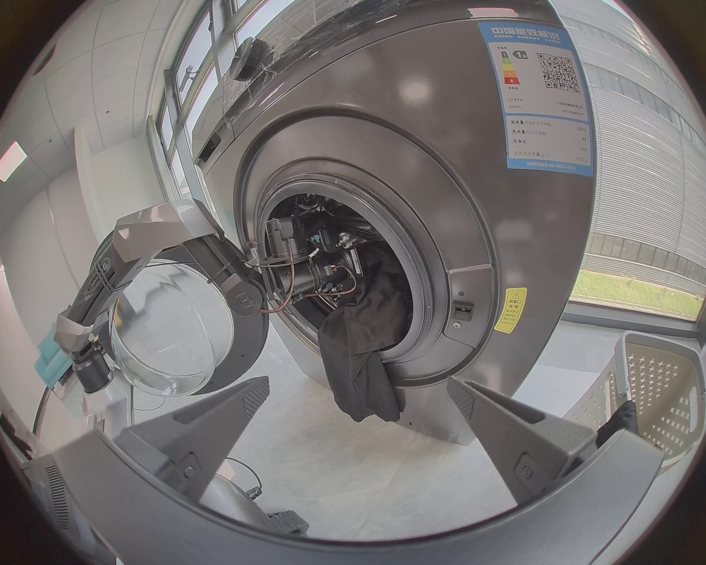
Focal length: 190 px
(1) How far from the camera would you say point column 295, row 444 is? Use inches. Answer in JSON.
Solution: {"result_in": 18.1}
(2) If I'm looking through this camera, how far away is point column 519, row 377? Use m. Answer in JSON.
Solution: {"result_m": 0.173}
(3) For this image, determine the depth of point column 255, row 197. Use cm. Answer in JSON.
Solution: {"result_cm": 27.3}
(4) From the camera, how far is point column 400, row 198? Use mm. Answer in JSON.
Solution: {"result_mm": 160}
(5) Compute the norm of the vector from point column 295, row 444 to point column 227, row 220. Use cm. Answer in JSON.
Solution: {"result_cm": 64.8}
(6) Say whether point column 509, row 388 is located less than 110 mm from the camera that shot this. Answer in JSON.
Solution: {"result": false}
